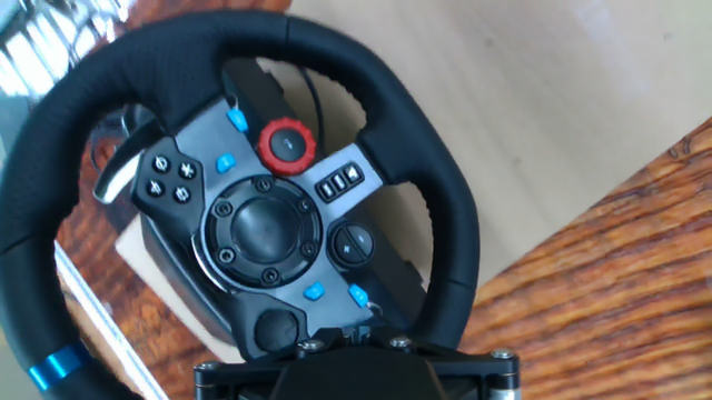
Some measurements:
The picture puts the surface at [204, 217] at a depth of 299 millimeters.
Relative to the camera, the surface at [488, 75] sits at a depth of 392 millimeters.
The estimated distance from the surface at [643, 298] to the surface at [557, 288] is 65 millimeters.
